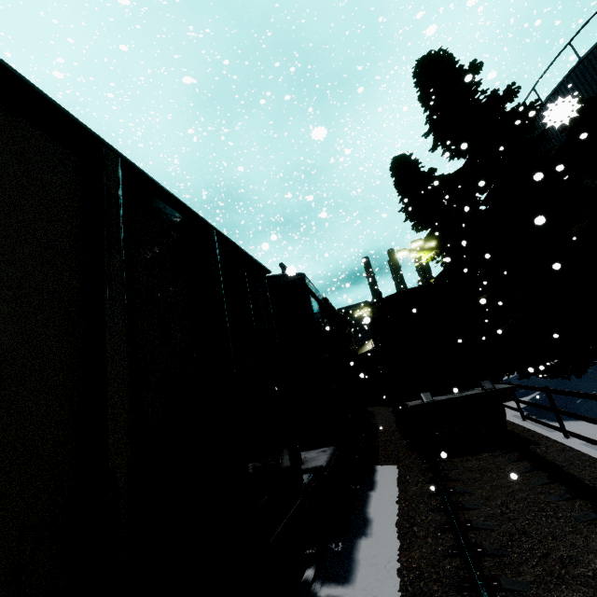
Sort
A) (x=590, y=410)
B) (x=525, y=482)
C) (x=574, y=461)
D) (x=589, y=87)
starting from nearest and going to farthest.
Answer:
(x=525, y=482), (x=574, y=461), (x=590, y=410), (x=589, y=87)

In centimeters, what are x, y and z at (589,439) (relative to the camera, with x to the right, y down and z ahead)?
(697, 339, 716)

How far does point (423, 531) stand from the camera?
4.89 m

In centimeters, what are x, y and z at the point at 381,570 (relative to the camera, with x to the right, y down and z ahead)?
(117, 382, 420)

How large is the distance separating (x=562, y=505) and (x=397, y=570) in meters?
2.92

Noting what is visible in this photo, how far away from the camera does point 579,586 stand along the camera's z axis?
10.5 feet

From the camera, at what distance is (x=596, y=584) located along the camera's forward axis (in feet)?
10.4

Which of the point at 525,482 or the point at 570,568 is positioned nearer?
the point at 570,568

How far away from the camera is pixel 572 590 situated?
125 inches

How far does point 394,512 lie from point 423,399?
3566 millimetres

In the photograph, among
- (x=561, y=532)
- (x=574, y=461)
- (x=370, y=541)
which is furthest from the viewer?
(x=574, y=461)

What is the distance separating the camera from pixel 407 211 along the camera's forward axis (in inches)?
784

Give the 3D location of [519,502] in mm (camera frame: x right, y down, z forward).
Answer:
(3788, 3499, 5125)

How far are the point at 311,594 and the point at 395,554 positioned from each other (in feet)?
5.00

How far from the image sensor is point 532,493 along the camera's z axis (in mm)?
5309

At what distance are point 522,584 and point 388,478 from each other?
14.9 ft

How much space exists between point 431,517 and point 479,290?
51.6 feet

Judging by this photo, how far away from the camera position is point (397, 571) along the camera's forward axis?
4.17 m

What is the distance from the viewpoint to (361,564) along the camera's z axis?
14.3 ft

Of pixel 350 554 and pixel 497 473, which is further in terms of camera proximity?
pixel 497 473

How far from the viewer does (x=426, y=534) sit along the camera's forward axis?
15.7ft

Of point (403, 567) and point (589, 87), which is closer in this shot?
point (403, 567)

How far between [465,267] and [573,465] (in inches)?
461
